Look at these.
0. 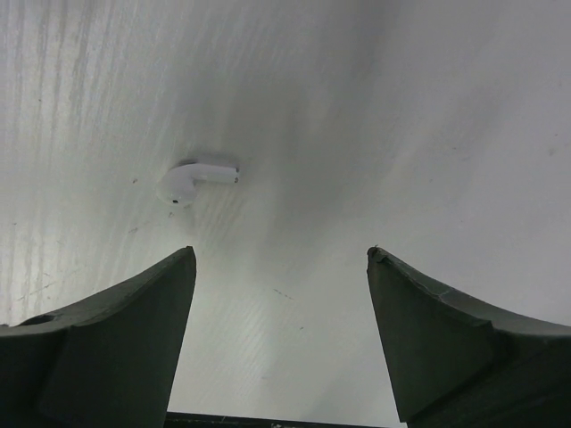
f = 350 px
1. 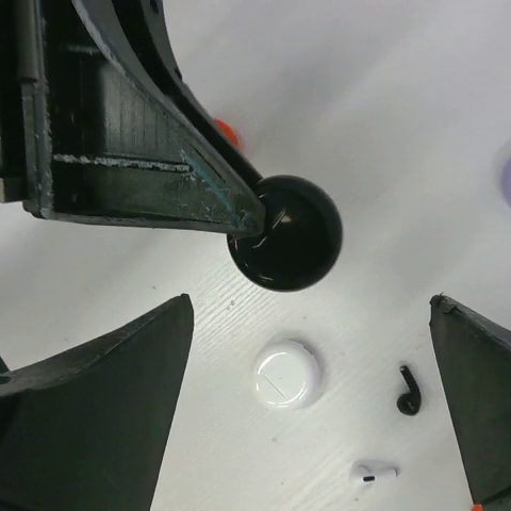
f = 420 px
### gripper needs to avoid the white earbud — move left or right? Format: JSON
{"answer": "left"}

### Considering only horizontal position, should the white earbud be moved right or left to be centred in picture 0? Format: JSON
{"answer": "right"}

